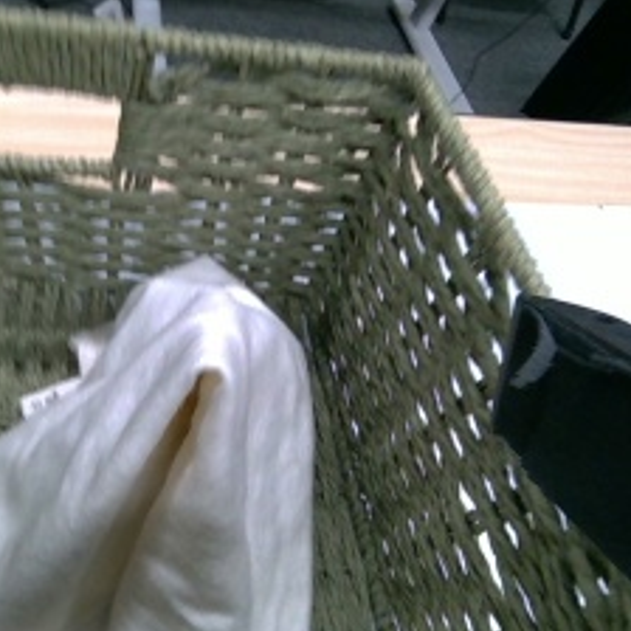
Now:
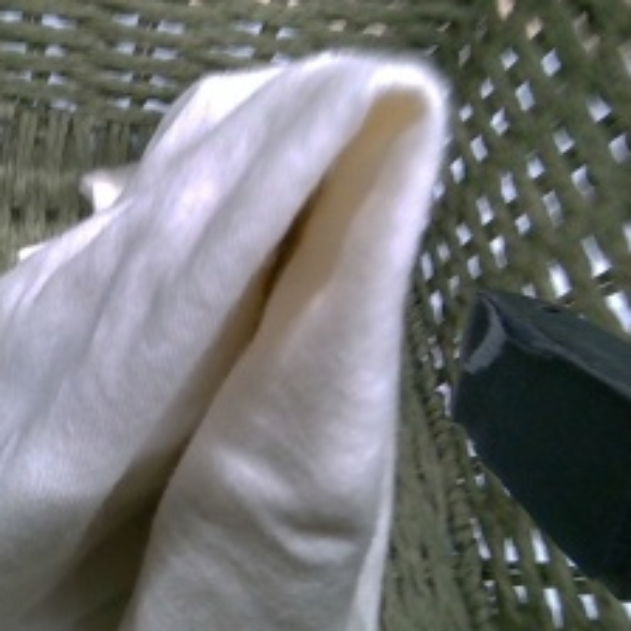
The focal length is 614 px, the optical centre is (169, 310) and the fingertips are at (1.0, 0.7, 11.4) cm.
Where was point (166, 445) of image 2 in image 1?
[114, 557]
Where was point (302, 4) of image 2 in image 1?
[230, 208]
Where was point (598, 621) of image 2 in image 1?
out of view
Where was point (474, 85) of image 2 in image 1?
[362, 263]
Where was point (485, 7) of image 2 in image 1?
[364, 208]
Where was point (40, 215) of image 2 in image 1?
[37, 366]
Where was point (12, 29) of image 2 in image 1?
[16, 231]
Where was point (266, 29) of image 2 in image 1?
[205, 224]
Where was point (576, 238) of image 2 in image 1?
[449, 365]
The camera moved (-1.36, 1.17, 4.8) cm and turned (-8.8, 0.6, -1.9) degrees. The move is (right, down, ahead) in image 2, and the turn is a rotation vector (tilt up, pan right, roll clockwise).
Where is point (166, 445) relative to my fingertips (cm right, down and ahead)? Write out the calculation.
Same point in image 1: (114, 557)
Lens distortion: small
Corrected for the turn = (114, 557) rotated by (8.8, -0.6, 1.9) degrees = (104, 451)
Disparity in x = 104 − 166 = -62 px
Pixels from centre = 104 − 169 = -65 px
Depth = (focal length × move right − pixels from centre × move ahead) ÷ disparity = (614 × (-1.36) − (-65) × 4.8) ÷ (-62) = (-835.04 − (-312)) ÷ (-62) = -523.04 ÷ (-62) = 8.4 cm
Right of the camera = (x − centre x) × depth ÷ focal length = (166 − 169) × 8.4 ÷ 614 = 0.0 cm
Down from the camera = (y − centre y) × depth ÷ focal length = (445 − 310) × 8.4 ÷ 614 = 1.8 cm
From the fingertips = (right, down, depth) − fingertips = (0.0, 1.8, 8.4) − (1.0, 0.7, 11.4) = (-1.0, 1.1, -3.0) cm
Would the fingertips close on that exact spot? maybe
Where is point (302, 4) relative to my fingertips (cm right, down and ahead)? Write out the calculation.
Same point in image 1: (230, 208)
Lens distortion: small
Corrected for the turn = (230, 208) rotated by (8.8, -0.6, 1.9) degrees = (231, 110)
Disparity in y = 110 − 4 = 106 px
Pixels from centre = 110 − 310 = -200 px
Depth = (focal length × move down − pixels from centre × move ahead) ÷ disparity = (614 × 1.17 − (-200) × 4.8) ÷ 106 = (718.38 − (-960)) ÷ 106 = 1678.38 ÷ 106 = 15.8 cm
Right of the camera = (x − centre x) × depth ÷ focal length = (302 − 169) × 15.8 ÷ 614 = 3.4 cm
Down from the camera = (y − centre y) × depth ÷ focal length = (4 − 310) × 15.8 ÷ 614 = -7.9 cm
From the fingertips = (right, down, depth) − fingertips = (3.4, -7.9, 15.8) − (1.0, 0.7, 11.4) = (2.4, -8.6, 4.4) cm
Would the fingertips close on that exact spot? no
